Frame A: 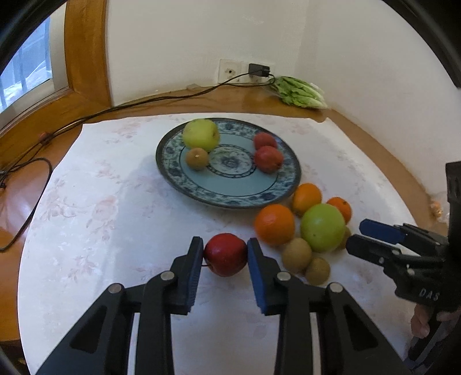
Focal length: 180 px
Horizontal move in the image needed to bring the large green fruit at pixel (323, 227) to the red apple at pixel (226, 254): left.
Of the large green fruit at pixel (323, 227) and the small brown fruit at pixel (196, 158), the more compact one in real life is the small brown fruit.
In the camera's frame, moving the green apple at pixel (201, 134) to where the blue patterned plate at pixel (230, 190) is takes 1.3 in to the right, 2.5 in down and 0.2 in back.
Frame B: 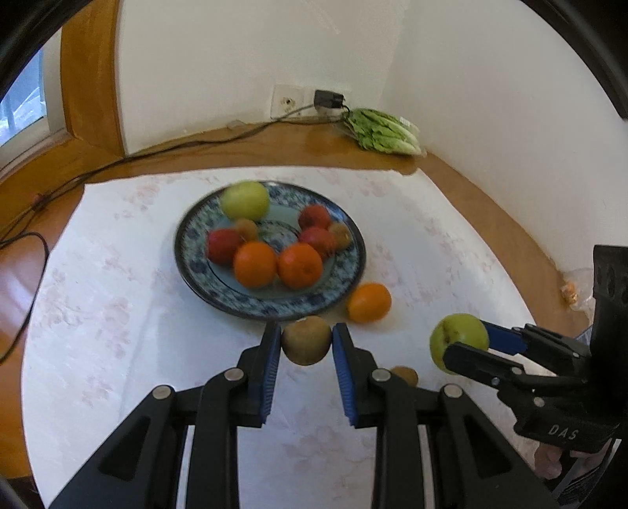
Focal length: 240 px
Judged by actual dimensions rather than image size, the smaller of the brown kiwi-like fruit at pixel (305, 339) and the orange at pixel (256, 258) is the brown kiwi-like fruit.
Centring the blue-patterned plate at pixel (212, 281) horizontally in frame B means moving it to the right.
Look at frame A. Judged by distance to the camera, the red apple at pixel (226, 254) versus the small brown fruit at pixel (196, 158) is closer.
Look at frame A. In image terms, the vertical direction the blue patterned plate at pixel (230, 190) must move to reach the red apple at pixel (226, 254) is down.
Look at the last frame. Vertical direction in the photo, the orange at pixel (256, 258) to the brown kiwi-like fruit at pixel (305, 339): down.
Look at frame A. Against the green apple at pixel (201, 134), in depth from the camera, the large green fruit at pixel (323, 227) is closer.
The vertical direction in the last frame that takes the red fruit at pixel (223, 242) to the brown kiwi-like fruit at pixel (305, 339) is down.
